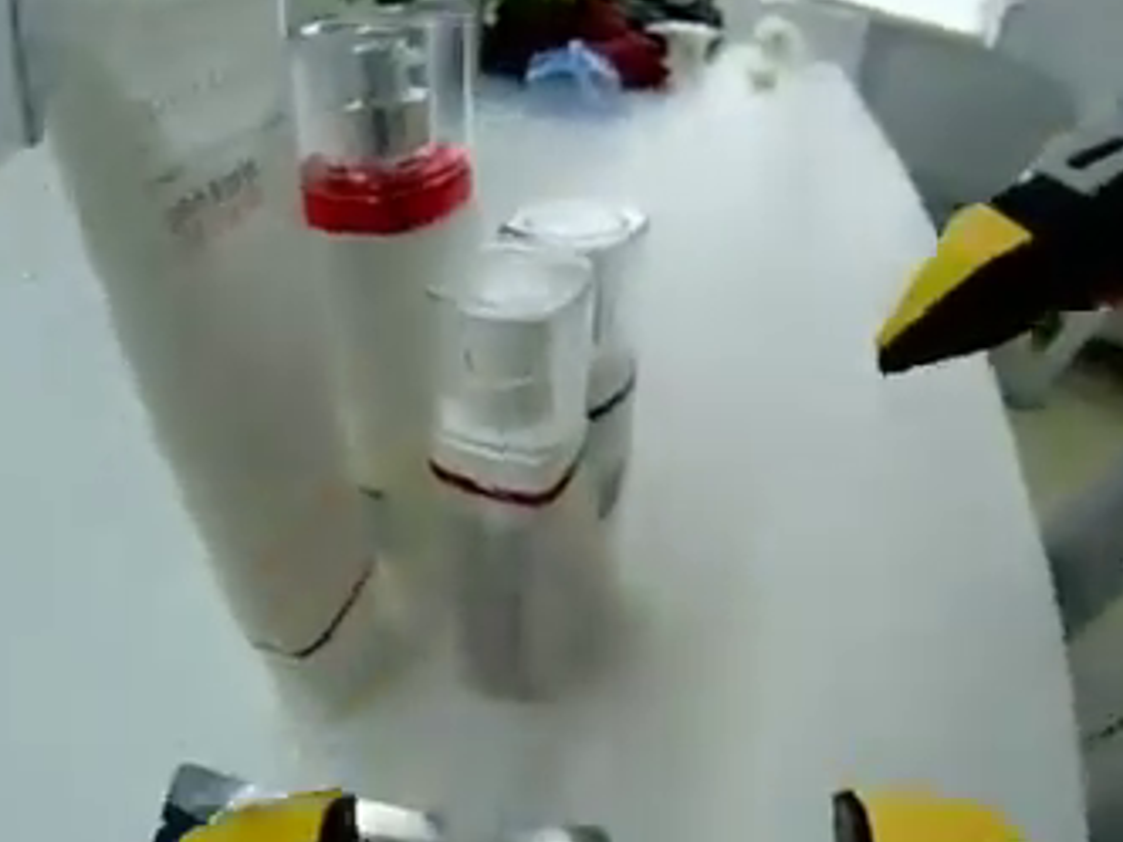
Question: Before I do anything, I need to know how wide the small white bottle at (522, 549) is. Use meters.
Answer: Around 0.030 m across.

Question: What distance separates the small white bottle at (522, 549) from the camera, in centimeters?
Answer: The camera is 15.2 cm from the small white bottle at (522, 549).

